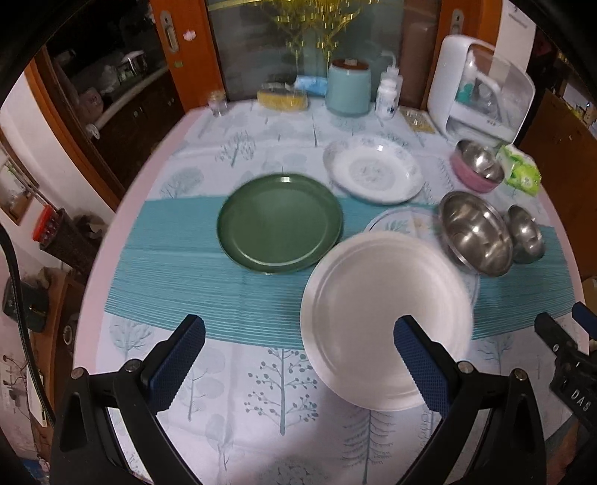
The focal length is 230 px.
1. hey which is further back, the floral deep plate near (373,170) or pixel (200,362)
floral deep plate near (373,170)
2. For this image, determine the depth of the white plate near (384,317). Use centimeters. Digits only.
26
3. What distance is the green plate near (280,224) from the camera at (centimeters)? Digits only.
33
